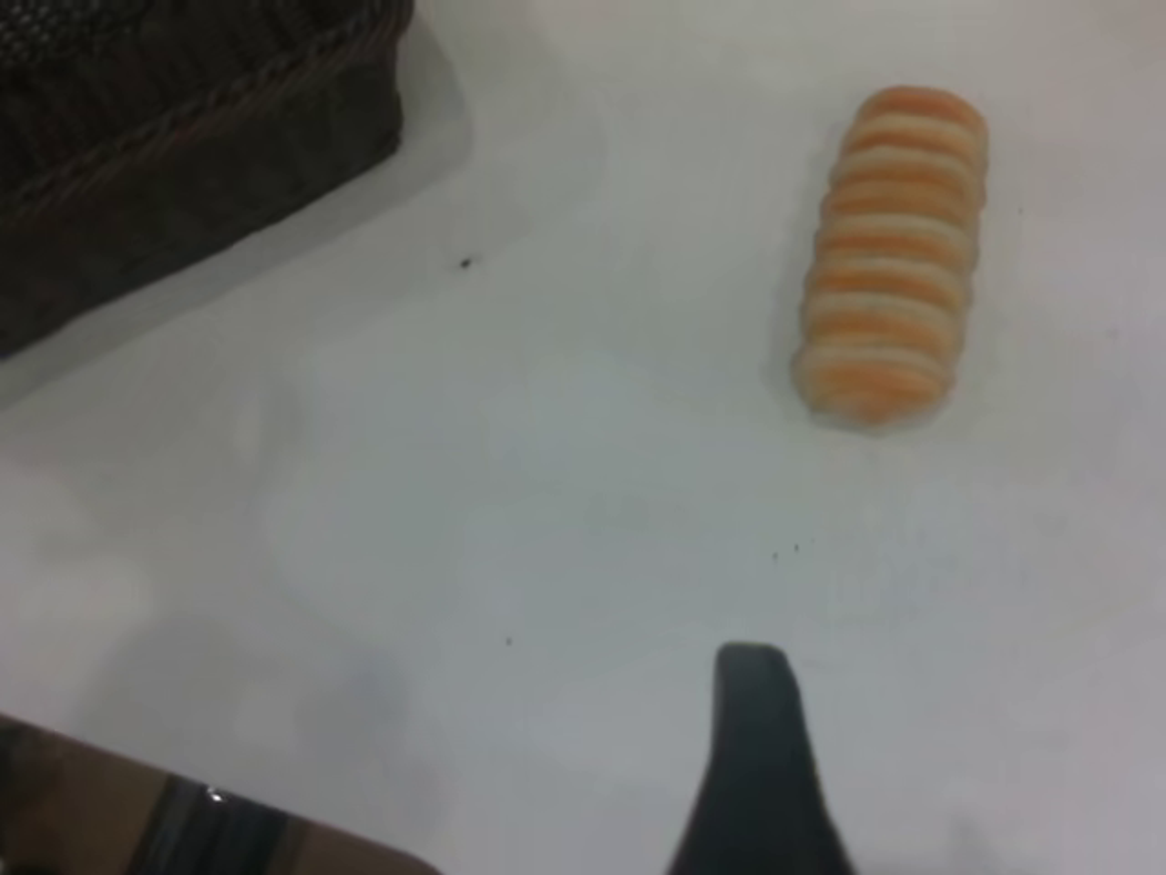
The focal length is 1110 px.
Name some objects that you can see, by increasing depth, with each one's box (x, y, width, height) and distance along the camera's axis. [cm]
1. brown bread roll: [794, 88, 193, 339]; 42.3 cm
2. dark brown woven basket: [0, 0, 414, 355]; 42.7 cm

